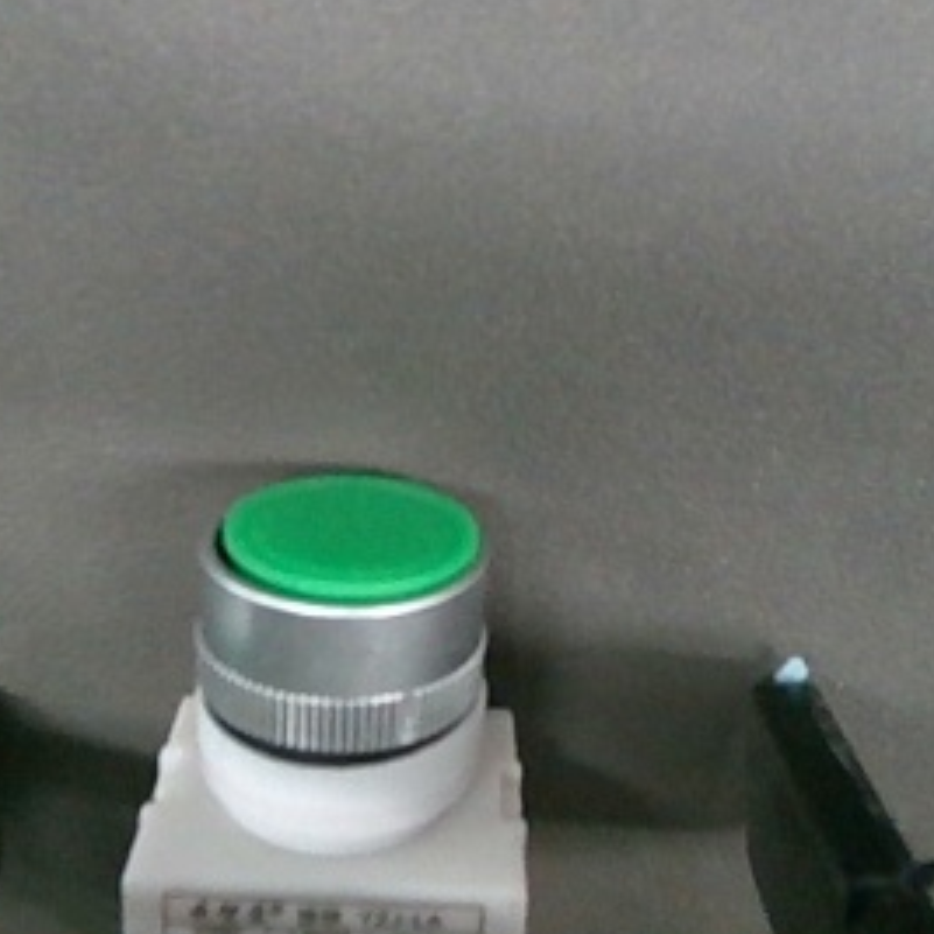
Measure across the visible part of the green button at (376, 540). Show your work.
Actual size ≈ 2.4 cm
Endpoints: (222, 540), (480, 540)
Size in pixels = 480 − 222 = 258 px
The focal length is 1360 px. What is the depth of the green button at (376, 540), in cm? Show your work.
Distance from the camera = focal length × actual size ÷ size in pixels = 1360 × 2.4 ÷ 258 = 12.7 cm
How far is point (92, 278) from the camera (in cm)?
13.4
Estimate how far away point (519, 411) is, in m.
0.138
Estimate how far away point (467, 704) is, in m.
0.127
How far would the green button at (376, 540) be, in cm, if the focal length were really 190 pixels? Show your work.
Distance from the camera = focal length × actual size ÷ size in pixels = 190 × 2.4 ÷ 258 = 1.8 cm
